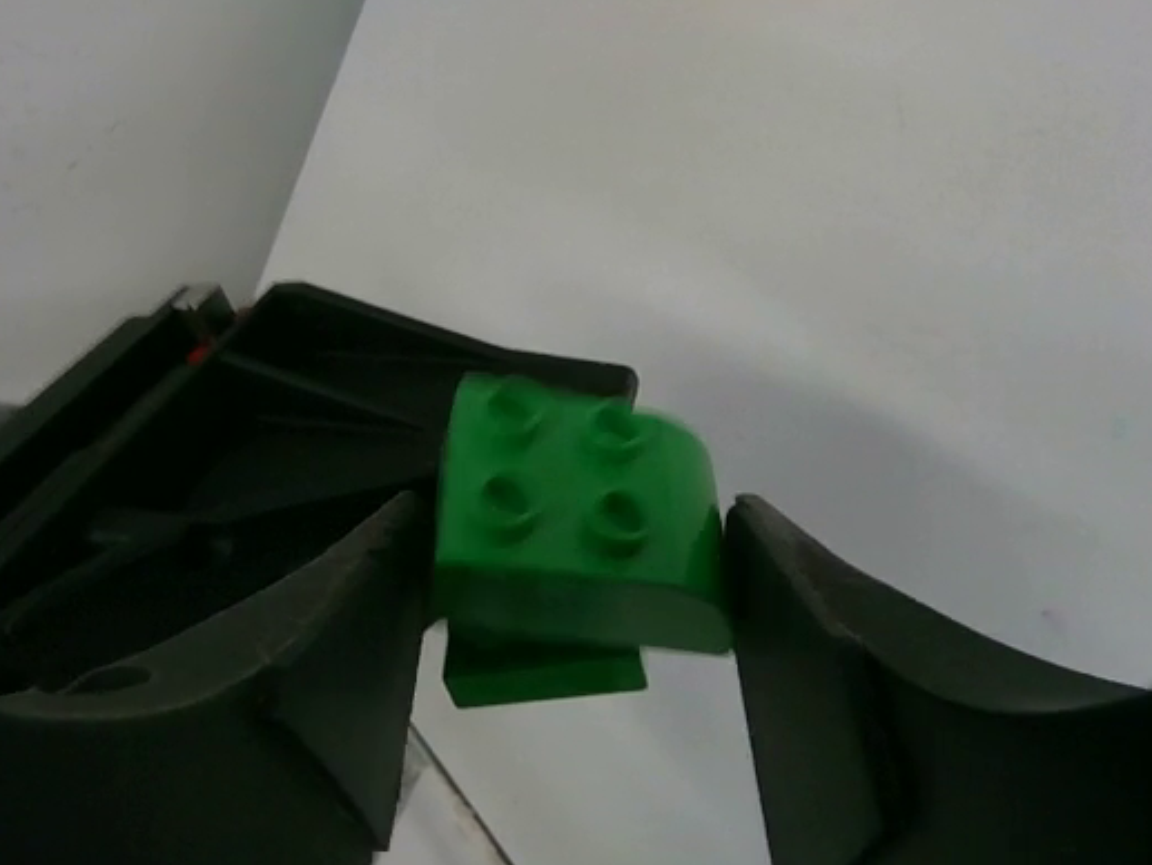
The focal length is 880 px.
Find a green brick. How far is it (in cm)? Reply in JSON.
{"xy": [578, 504], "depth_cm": 12.8}
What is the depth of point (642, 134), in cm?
43.9
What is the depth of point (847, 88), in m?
0.368
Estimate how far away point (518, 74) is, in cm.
50.6
